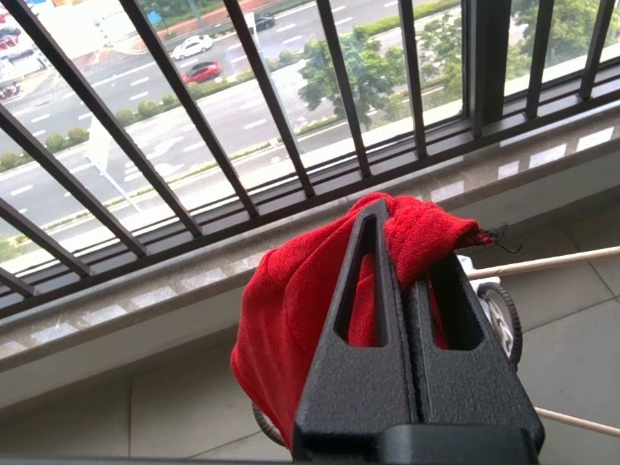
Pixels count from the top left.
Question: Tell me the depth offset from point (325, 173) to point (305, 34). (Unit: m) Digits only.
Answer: -0.260

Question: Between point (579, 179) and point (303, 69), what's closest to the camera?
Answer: point (303, 69)

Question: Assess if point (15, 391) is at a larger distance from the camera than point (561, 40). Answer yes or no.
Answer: Yes

